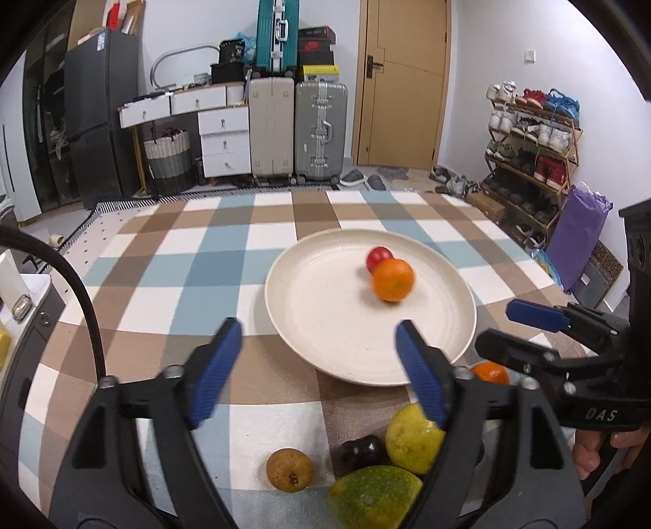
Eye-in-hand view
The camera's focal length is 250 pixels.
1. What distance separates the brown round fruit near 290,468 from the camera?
Its depth is about 112 millimetres.
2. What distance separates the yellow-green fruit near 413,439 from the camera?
Its depth is about 112 millimetres.
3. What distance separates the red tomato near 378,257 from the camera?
Its depth is about 280 millimetres.
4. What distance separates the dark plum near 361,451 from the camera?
Its depth is about 126 millimetres.
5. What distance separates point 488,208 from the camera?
Its depth is about 1474 millimetres.
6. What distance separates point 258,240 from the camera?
Its depth is about 366 millimetres.
